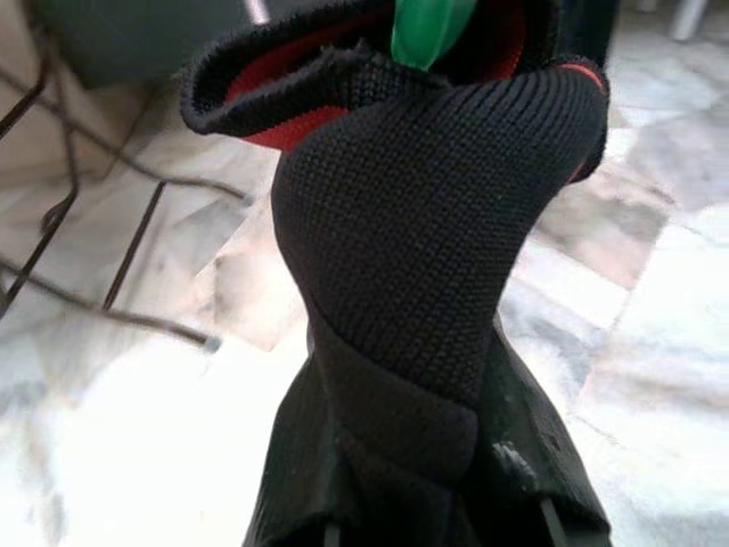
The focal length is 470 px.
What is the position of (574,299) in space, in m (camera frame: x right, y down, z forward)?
(0.398, 0.053, 0.886)

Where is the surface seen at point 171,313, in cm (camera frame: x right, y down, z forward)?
(-44.0, 9.4, 102.6)

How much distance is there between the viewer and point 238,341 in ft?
3.102

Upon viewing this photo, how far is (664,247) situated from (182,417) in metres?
1.004

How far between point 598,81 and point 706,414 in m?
0.858

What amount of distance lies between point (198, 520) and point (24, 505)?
33.5 cm

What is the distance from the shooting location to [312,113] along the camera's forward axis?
2.50 inches

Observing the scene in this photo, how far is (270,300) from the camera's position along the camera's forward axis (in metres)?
1.005

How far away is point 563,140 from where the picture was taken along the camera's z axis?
0.194 ft

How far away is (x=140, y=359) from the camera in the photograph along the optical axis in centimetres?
95.7

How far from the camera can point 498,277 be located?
0.192 ft

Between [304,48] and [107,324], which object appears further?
[107,324]

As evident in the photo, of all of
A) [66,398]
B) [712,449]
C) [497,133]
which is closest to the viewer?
[497,133]

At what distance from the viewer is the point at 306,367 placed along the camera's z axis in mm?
75

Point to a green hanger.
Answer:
(432, 25)

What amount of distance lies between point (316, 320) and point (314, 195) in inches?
0.64

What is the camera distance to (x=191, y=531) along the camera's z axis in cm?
72.8

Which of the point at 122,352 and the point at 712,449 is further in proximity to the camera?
the point at 122,352
